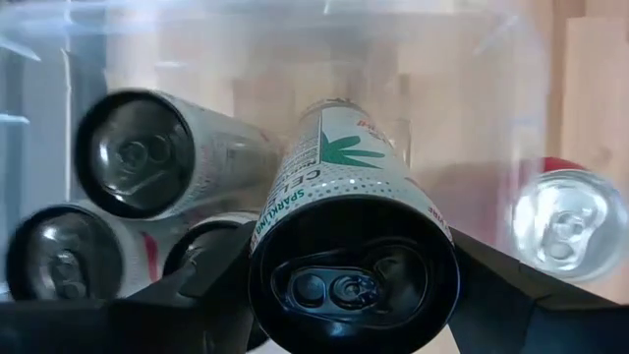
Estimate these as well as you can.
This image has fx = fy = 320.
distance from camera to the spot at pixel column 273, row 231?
0.075 m
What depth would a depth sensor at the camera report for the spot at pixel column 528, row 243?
0.147 m
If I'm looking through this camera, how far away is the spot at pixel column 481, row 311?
0.075 m
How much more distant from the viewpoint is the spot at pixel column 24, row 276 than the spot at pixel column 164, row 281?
0.072 m
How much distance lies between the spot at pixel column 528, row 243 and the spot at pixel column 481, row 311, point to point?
0.093 m
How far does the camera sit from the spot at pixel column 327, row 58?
0.277 m
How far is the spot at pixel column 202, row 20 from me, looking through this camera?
0.289 m
